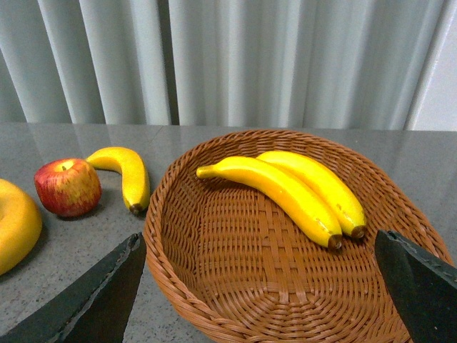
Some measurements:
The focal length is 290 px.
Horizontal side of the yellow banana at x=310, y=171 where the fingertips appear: left
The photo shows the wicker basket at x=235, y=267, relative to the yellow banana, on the left.
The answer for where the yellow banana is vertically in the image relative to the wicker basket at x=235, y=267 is up.
